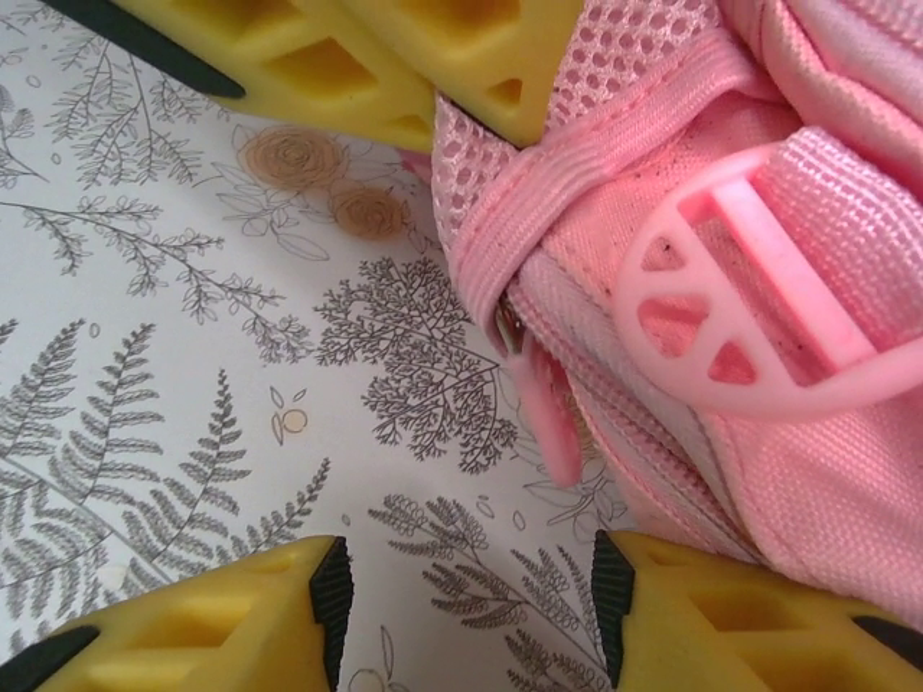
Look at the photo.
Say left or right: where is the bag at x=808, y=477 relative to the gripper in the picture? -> Right
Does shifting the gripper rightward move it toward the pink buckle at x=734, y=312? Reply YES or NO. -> YES
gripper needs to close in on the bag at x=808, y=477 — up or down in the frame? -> Up
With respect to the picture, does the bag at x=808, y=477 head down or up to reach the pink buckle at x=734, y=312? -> Up
